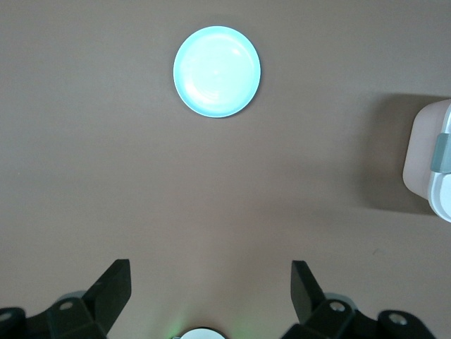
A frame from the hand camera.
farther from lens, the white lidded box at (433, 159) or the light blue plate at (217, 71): The light blue plate
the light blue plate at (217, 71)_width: 19 centimeters
